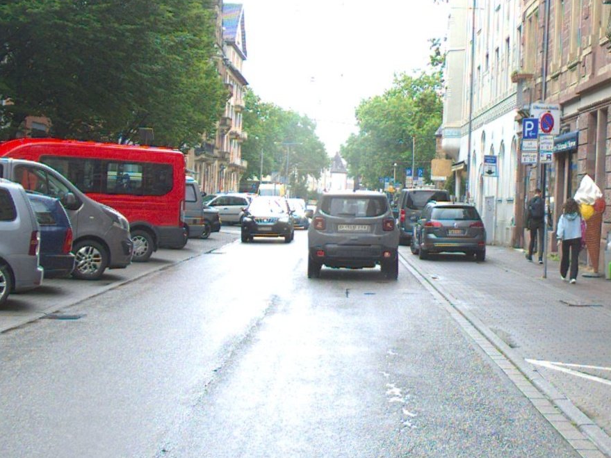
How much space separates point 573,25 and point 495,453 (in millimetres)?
24625

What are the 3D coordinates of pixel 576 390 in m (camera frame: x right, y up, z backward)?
(2.21, -1.26, -9.07)

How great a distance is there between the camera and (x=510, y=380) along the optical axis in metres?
9.65

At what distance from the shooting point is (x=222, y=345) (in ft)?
38.3

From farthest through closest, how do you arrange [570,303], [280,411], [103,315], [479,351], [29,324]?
[570,303], [103,315], [29,324], [479,351], [280,411]

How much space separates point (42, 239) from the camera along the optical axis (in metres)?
15.0

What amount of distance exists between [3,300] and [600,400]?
8.44 meters

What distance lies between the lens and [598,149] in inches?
1003

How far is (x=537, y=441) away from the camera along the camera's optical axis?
23.7 ft

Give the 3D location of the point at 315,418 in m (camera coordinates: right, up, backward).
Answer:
(0.07, -1.25, -7.86)

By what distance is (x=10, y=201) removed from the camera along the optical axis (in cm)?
1586

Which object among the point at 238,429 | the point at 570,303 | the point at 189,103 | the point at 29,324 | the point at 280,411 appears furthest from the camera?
the point at 189,103

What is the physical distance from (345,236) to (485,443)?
1421cm

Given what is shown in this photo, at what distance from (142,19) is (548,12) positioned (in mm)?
12044

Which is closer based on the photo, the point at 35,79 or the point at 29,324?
the point at 29,324

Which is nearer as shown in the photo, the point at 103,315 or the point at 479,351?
the point at 479,351

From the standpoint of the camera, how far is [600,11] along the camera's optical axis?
1025 inches

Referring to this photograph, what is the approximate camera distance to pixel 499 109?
4335 cm

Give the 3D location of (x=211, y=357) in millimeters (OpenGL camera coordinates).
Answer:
(-903, -1182, -10956)

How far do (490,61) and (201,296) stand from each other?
31.2 m

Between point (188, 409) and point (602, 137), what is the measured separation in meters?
19.1

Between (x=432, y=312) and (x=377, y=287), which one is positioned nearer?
(x=432, y=312)

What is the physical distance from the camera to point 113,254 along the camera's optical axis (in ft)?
66.0
